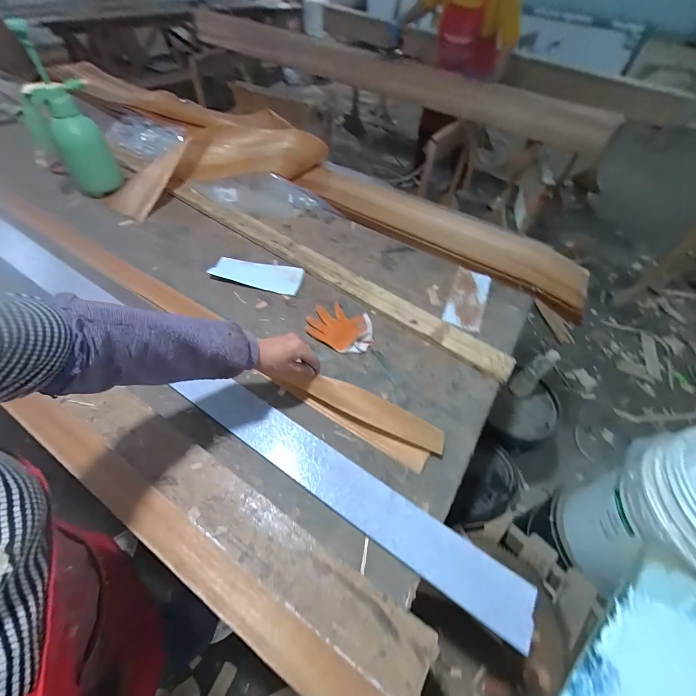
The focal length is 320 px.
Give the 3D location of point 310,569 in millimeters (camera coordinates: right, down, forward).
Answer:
(-52, 308, 440)

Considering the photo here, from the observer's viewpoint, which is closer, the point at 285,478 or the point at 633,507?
the point at 285,478

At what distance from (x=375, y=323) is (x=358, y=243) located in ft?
1.08

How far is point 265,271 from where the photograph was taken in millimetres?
868

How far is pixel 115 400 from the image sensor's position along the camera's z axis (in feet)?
1.90

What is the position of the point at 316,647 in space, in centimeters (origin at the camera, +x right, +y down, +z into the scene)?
(-3.9, 36.7, 38.9)

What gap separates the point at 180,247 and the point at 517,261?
1063 millimetres

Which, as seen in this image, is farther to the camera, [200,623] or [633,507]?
[200,623]

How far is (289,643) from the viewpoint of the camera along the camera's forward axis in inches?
15.24

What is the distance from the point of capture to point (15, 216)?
3.130 feet

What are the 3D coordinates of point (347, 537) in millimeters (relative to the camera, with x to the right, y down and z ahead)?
(0, 291, 485)

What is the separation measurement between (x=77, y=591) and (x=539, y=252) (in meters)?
1.26

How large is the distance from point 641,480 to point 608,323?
6.547 feet

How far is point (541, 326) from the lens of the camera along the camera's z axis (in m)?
2.04

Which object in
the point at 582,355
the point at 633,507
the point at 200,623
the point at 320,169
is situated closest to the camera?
the point at 633,507

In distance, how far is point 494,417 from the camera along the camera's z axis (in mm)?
1107

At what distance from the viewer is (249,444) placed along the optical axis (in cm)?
56.3

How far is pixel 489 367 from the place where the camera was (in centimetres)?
71.2

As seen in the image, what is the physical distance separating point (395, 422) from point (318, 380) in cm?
16.1

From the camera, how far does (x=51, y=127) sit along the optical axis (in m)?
0.97

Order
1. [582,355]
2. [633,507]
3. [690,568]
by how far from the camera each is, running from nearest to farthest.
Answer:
[690,568] < [633,507] < [582,355]

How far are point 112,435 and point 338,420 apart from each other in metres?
0.39
